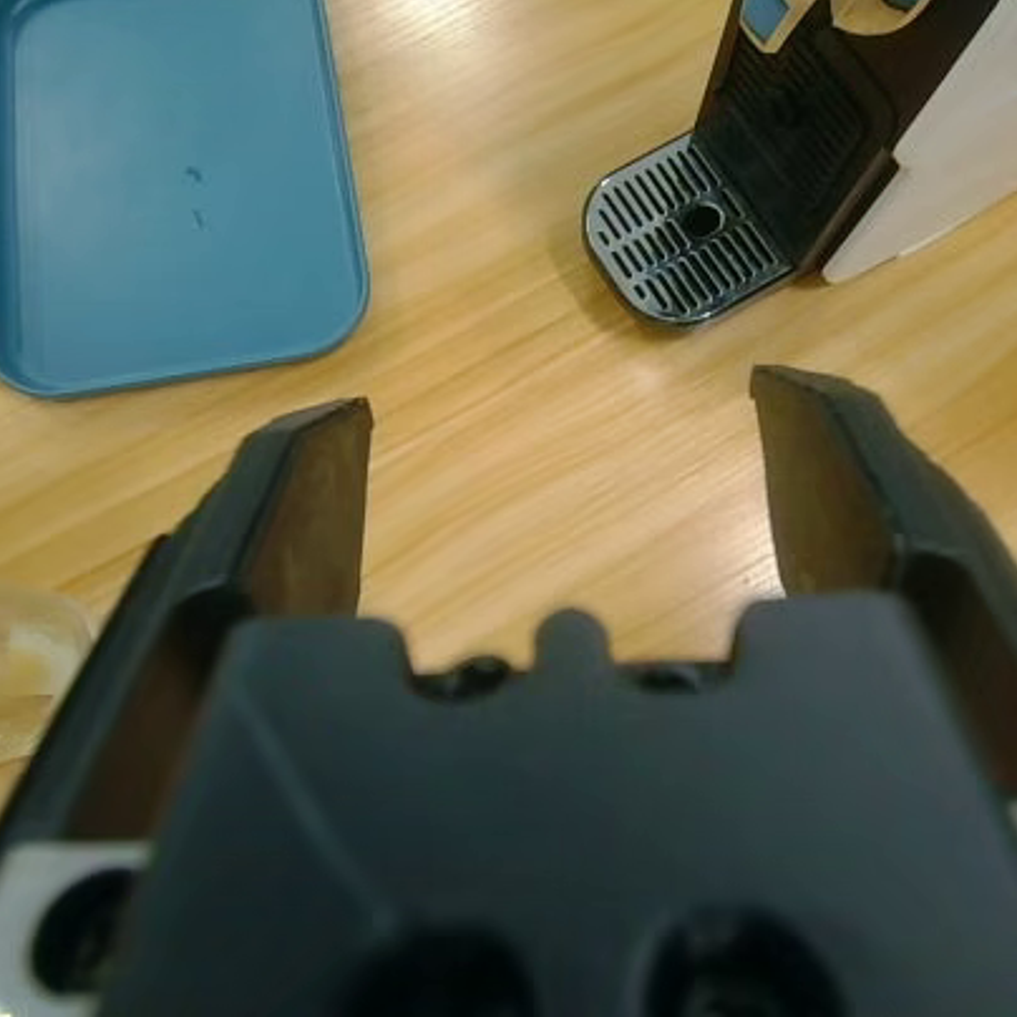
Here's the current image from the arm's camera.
**On a crowded shelf, which would be easier to squeeze into a gap, the grate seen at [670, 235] or the blue tray seen at [167, 185]?**
the grate

**If both were moved onto an empty tray, which would take up more of its surface, the grate or the blue tray seen at [167, 185]?**
the blue tray

**If the left and right halves of the photo were swapped, would the grate end up in the left half?**
yes

